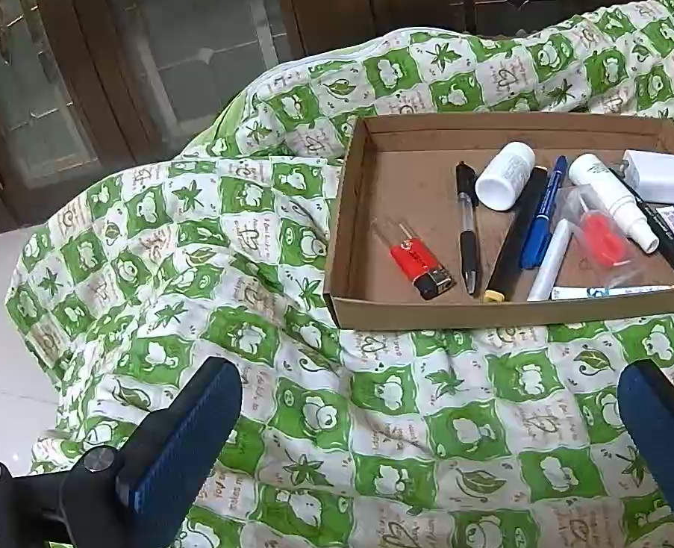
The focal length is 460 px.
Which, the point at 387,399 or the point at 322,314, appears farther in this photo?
the point at 322,314

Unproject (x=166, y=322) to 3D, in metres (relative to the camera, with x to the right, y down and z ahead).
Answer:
(-0.106, 0.031, 0.269)

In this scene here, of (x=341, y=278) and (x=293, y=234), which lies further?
(x=293, y=234)

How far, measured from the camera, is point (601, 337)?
26.4 cm

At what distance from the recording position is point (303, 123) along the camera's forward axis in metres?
0.411

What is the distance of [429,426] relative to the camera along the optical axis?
25.7cm

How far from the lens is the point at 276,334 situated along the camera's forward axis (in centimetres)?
28.5

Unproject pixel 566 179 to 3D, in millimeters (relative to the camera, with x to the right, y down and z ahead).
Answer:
(195, -79, 350)

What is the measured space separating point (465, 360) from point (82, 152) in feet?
5.270

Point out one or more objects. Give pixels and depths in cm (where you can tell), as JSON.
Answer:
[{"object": "shallow cardboard tray", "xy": [407, 177], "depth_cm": 38.6}, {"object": "white spray bottle", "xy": [613, 199], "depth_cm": 29.1}, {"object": "black pen", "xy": [469, 229], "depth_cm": 32.5}, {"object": "red lighter", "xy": [419, 266], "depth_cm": 30.7}, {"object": "clear packet", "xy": [601, 237]}, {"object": "white charger block", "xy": [659, 177], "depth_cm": 29.8}]

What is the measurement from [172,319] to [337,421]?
0.116 m

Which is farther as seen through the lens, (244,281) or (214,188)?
(214,188)

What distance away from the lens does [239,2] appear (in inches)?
40.53

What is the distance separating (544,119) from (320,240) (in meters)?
0.231

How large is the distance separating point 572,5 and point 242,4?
858mm

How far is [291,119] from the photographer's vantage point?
41.3cm

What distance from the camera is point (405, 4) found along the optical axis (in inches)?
38.32

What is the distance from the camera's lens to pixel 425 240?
0.333m
